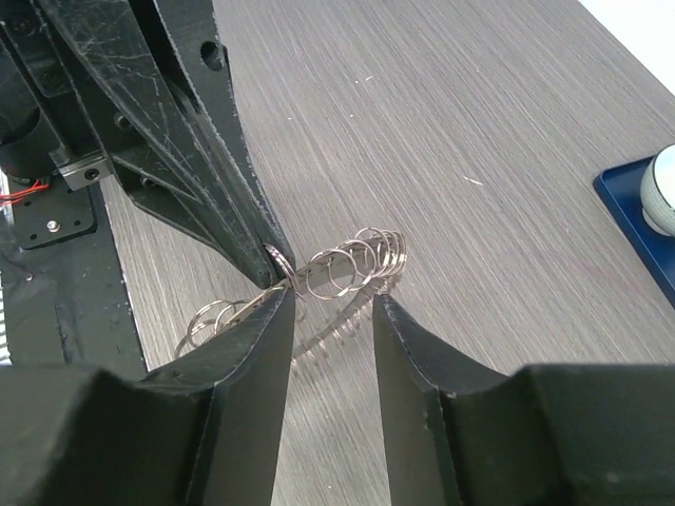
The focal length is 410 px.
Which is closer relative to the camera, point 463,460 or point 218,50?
point 463,460

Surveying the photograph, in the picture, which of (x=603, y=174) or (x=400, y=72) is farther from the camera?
(x=400, y=72)

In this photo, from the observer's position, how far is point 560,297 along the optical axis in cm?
40.4

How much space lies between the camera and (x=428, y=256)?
0.41 m

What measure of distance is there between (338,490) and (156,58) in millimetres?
320

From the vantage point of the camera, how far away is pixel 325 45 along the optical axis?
0.53 metres

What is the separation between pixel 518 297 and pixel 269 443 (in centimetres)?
35.5

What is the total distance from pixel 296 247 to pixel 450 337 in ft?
0.56

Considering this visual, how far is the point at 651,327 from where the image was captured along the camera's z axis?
39.7cm

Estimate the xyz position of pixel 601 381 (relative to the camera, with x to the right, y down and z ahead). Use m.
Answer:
(0.021, 0.010, 0.033)

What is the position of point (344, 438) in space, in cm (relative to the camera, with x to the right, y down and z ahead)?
(0.4, 15.3, 33.9)

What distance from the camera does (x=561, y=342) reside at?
386 millimetres

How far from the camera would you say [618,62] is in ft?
1.82

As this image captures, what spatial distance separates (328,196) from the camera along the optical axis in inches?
17.21

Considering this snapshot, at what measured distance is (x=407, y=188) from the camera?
0.45 m

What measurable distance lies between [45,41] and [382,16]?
1.740 feet

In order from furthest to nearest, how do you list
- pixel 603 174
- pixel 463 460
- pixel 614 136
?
pixel 614 136 > pixel 603 174 > pixel 463 460

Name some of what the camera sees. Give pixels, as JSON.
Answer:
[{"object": "keyring", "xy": [348, 269]}]
